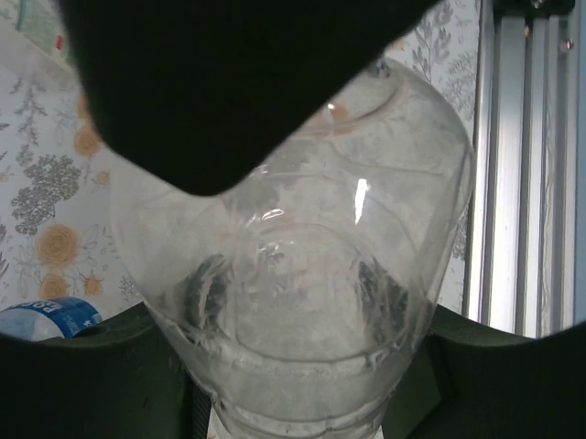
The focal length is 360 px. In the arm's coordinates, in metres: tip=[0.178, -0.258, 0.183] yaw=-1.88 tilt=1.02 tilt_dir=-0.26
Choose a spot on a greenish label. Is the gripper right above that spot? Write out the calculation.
Greenish label: pixel (36, 22)
Where the gripper would land: (308, 269)
Error right in the image ≈ -0.226 m
Error up in the image ≈ 0.205 m
Image right, in the arm's axes = (cos(yaw), sin(yaw)) = (cos(-1.88), sin(-1.88)) = (-0.304, -0.953)
Image up, in the arm's axes = (-sin(yaw), cos(yaw)) = (0.953, -0.304)
Move = error right × image right + error up × image up = -0.226 × (-0.304, -0.953) + 0.205 × (0.953, -0.304) = (0.264, 0.153) m
New position = tip + move = (0.178, -0.258) + (0.264, 0.153) = (0.442, -0.105) m
Distance to move = √(0.264² + 0.153²) = 0.305 m
Lined up (within 0.02 m)? 0.305 ≥ 0.02, so no
